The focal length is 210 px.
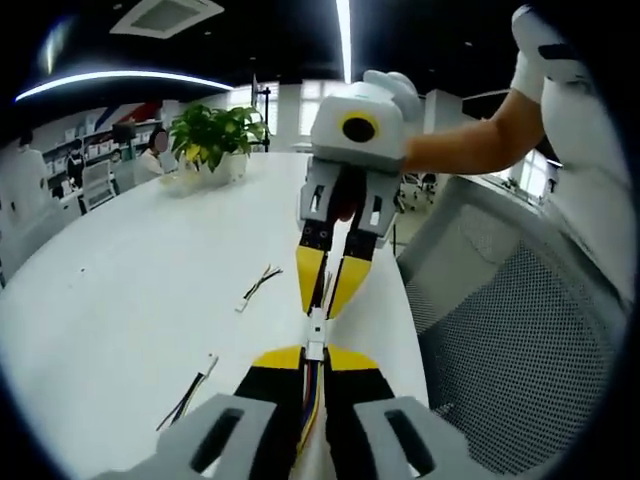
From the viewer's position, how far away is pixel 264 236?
38.1cm

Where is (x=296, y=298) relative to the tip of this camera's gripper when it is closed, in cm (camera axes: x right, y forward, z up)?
(-2.2, 12.7, -1.1)

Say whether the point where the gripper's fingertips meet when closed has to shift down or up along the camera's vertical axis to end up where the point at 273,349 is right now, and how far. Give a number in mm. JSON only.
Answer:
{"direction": "down", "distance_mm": 49}

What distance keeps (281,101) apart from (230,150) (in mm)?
5196

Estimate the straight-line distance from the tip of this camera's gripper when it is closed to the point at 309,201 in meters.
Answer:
0.10

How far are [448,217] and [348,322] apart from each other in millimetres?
209

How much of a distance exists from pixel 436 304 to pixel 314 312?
18.5 centimetres

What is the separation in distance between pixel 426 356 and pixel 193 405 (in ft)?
0.82

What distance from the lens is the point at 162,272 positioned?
0.870 feet

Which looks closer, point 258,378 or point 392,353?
point 258,378

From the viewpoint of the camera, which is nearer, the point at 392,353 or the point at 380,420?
the point at 380,420

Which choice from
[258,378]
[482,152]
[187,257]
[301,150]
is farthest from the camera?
[301,150]

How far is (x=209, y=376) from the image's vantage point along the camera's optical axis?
0.489 ft

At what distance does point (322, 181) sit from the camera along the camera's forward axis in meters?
0.17

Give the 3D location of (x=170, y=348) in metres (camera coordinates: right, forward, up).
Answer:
(-0.154, 0.163, -0.105)

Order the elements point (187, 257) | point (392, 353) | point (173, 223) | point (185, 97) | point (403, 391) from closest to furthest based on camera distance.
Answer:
point (403, 391)
point (392, 353)
point (187, 257)
point (173, 223)
point (185, 97)

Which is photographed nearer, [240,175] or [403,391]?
[403,391]

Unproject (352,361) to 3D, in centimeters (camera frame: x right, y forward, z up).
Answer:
(1.6, 8.5, -5.1)

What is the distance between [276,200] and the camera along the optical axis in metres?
0.56

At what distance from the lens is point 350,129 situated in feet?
0.44

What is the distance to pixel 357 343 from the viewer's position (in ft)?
0.65

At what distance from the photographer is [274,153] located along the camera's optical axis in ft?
5.57

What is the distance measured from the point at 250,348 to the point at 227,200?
0.47m

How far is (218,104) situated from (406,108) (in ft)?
22.36

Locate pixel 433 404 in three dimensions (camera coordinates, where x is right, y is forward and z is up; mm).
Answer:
(118, 144, -158)

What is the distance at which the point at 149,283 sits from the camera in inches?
9.44

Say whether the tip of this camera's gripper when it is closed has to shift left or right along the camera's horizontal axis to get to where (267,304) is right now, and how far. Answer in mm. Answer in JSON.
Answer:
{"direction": "left", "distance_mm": 56}
